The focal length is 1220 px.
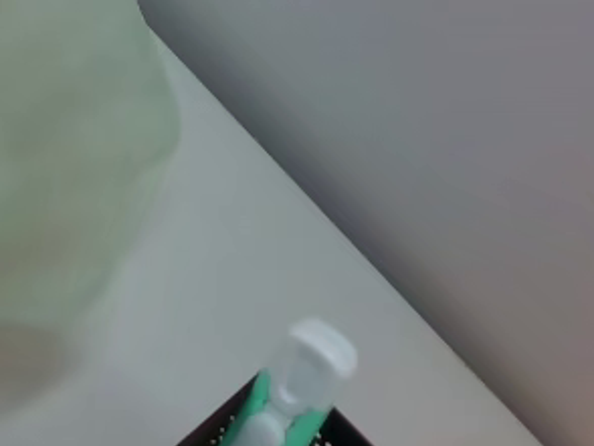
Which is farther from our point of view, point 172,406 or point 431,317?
point 431,317

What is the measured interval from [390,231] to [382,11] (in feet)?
0.255

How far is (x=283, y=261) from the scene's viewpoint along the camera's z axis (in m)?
0.413

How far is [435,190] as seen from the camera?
415 millimetres

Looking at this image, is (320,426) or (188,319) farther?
(188,319)

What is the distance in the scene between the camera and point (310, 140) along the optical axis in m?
0.443

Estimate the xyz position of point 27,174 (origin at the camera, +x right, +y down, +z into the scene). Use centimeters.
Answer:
(-8.1, -1.5, 36.3)

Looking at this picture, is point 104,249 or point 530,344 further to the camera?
point 530,344

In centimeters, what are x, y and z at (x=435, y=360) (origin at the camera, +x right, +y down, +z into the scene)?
(4.6, 4.6, 41.4)

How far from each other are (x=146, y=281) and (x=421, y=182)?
0.330 feet

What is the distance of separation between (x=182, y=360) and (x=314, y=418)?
0.454 ft

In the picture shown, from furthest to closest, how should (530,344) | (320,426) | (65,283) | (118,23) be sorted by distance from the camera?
(530,344) → (118,23) → (65,283) → (320,426)

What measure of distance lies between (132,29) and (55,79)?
29 mm

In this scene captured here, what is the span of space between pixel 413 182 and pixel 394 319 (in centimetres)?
4.7

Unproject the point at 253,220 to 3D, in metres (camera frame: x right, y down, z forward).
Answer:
(-0.015, -0.001, 0.418)

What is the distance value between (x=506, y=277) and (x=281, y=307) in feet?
0.244

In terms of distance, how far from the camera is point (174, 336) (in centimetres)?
37.6

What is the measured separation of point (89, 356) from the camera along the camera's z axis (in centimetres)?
35.9

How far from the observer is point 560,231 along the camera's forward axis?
38.9 centimetres

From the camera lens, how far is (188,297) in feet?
1.271

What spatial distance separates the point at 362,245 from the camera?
1.451ft

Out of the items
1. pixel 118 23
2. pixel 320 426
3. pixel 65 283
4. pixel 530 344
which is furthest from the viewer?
pixel 530 344

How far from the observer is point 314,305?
407mm
